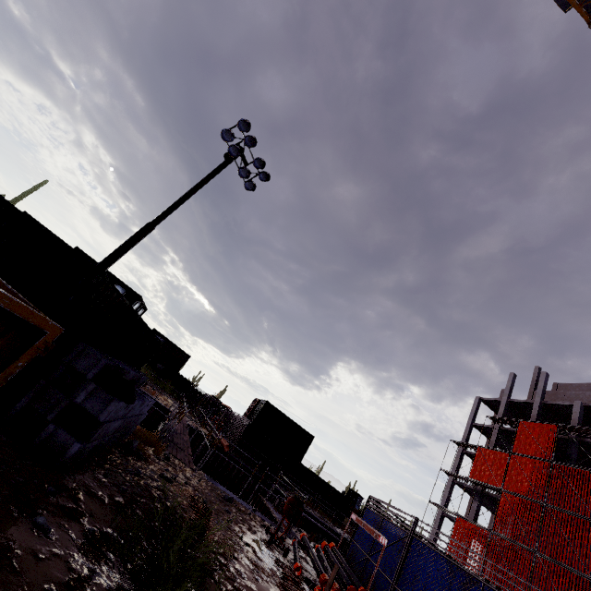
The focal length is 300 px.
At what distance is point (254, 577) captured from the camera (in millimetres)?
5719

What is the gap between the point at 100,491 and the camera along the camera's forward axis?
482cm

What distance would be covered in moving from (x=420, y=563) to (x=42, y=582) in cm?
763

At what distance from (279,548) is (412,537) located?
12.4 ft

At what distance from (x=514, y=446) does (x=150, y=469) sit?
129 feet

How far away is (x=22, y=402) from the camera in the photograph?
185 inches

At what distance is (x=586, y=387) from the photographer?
39.8 metres

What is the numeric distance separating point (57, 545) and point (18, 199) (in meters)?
39.2

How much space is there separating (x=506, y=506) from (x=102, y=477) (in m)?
38.3

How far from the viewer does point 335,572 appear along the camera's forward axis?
6.44 metres

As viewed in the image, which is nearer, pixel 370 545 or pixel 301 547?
pixel 370 545

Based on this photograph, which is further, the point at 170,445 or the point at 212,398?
the point at 212,398

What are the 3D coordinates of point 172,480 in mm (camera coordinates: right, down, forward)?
(-2904, 4361, 6961)

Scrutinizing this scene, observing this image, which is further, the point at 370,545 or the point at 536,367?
the point at 536,367

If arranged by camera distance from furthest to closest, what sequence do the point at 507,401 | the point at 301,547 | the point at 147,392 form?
1. the point at 507,401
2. the point at 147,392
3. the point at 301,547

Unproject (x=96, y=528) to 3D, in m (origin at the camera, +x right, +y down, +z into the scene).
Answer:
(-2.74, 3.21, 4.07)

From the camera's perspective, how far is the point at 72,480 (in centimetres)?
453

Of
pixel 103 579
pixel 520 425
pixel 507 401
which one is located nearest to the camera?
pixel 103 579

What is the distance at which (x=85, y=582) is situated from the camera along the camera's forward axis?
312 cm

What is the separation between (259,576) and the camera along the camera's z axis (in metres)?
5.91

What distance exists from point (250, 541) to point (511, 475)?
35.3 meters

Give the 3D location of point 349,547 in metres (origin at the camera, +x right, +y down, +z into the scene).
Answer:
(1.91, 8.88, 10.43)

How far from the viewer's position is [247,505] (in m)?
10.7
